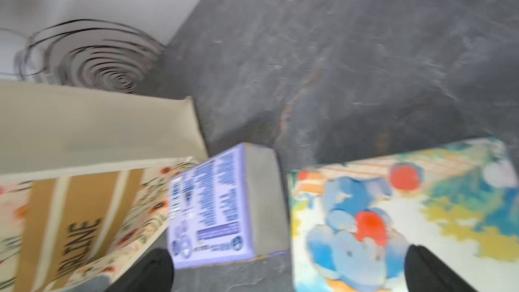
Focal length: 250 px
To reach the canvas bag located at (47, 204), the hand has to go left.
In the pointing direction, the distance still to close between the jaws and the canvas bag located at (47, 204) is 12.2 cm.
